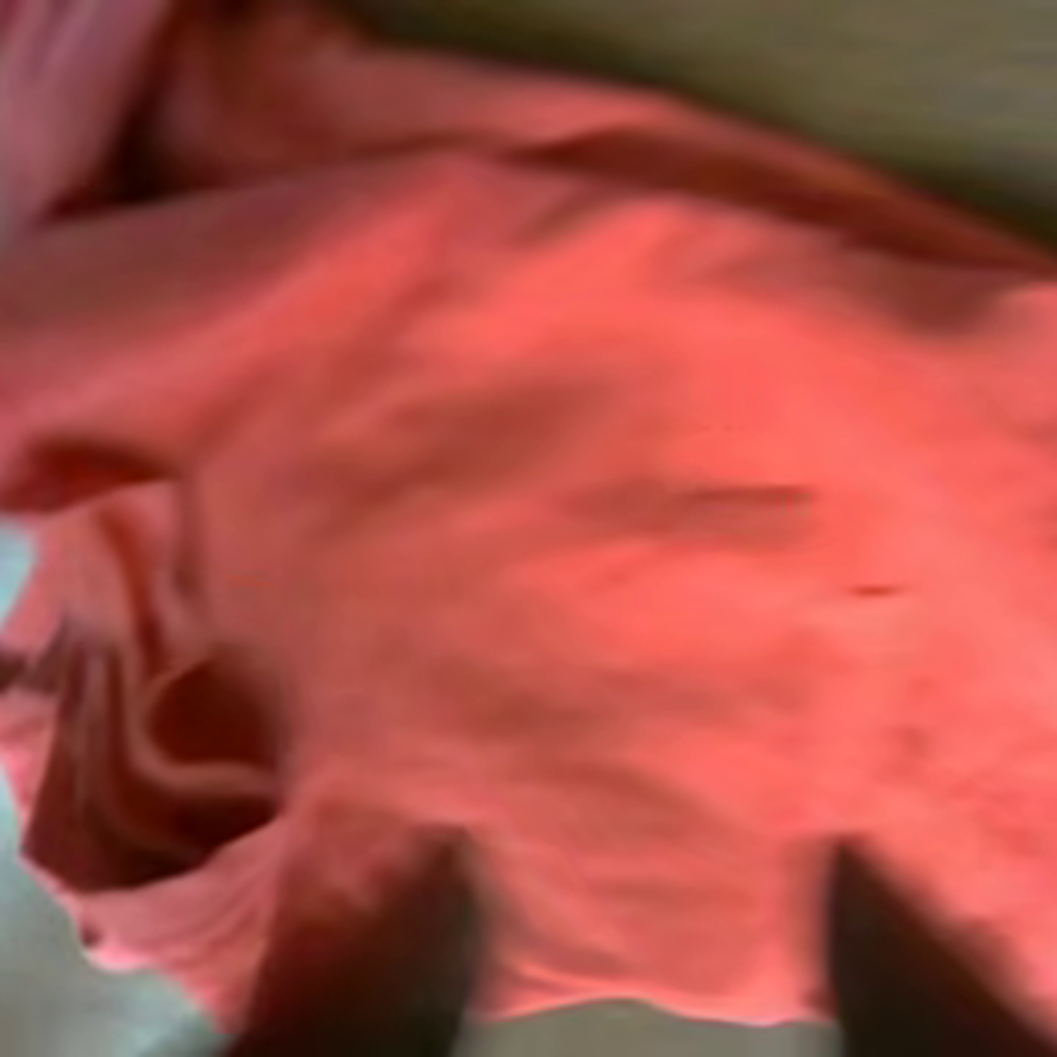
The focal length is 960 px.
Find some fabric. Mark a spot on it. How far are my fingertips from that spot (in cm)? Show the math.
Where the fingertips would meet: pixel (641, 875), depth: about 9.5 cm
Fabric: pixel (656, 524), depth: about 18.4 cm
Ahead = object depth - fingertip depth = 18.4 - 9.5 = 8.9 cm
Right of the fingertips: about 0.3 cm
Down from the fingertips: about -3.5 cm
Total distance = sqrt(ahead^2 + right^2 + down^2) = sqrt(8.9^2 + 0.3^2 + (-3.5)^2) = 9.6 cm
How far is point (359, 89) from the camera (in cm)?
17.3
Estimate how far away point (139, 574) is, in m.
0.200
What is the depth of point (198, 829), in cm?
20.6
